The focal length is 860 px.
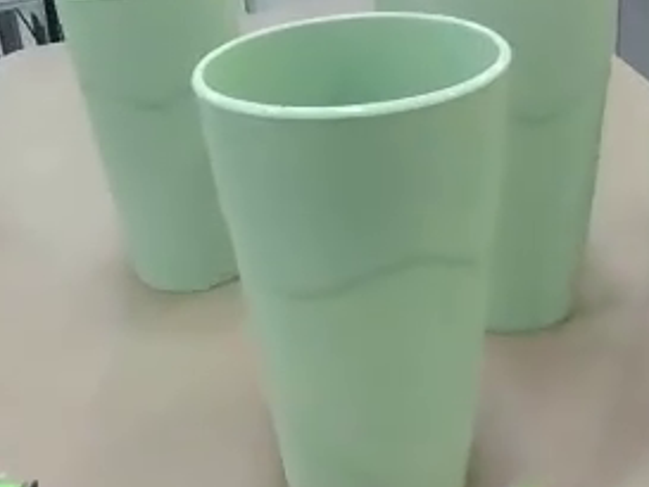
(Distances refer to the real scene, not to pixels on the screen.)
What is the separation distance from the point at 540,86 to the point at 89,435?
0.764 ft

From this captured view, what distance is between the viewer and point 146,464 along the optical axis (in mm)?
331

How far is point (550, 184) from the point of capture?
344 millimetres

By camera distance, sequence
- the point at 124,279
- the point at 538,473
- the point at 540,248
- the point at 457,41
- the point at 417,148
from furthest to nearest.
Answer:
the point at 124,279
the point at 540,248
the point at 538,473
the point at 457,41
the point at 417,148

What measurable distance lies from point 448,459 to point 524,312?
12.1 cm

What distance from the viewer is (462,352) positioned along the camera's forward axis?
0.830ft

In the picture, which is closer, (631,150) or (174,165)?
(174,165)

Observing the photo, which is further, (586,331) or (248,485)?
(586,331)

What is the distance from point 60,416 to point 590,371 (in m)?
0.232

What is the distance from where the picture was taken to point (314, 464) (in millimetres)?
275

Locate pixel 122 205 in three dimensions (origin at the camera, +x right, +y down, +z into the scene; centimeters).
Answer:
(-10.1, -1.9, 42.2)

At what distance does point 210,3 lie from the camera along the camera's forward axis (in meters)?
0.371

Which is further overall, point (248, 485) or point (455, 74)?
point (248, 485)

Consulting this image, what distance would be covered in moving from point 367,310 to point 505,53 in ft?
0.257

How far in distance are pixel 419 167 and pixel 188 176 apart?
0.217 m

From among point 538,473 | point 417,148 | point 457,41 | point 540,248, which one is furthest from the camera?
point 540,248

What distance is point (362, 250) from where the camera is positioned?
0.219m

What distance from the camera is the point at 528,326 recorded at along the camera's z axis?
1.259ft

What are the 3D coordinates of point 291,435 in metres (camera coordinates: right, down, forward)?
(-0.010, 0.063, 0.277)

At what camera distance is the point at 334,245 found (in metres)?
0.218

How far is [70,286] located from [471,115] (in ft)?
1.016

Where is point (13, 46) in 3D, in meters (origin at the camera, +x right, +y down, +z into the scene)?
(-0.999, -0.646, 2.600)

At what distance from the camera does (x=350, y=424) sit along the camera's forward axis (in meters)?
0.257
